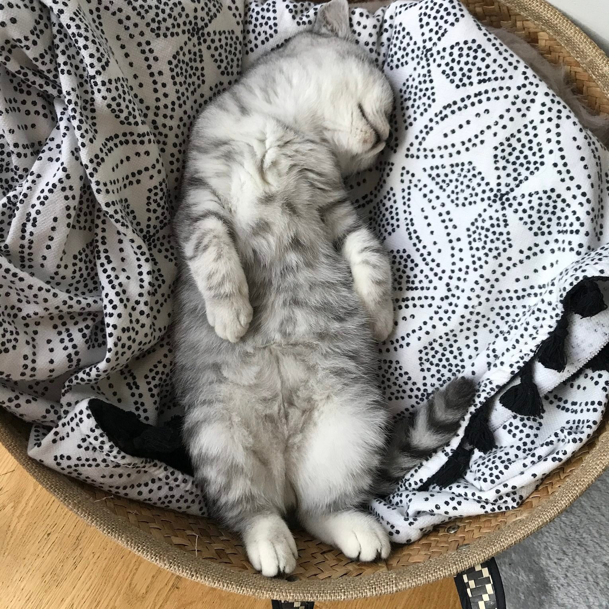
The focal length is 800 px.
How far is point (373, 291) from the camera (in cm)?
61.4
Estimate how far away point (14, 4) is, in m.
0.55
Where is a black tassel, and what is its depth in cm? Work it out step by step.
Location: (524, 395)
Edges: (521, 414), (528, 362)
Span in the image = √((528 - 521)² + (414 - 362)²) = 52 px
Physical span ≈ 3.7 cm
Depth = focal length × physical span / span in the image = 800 × 3.7 / 52 = 56.9 cm
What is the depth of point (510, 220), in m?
0.60
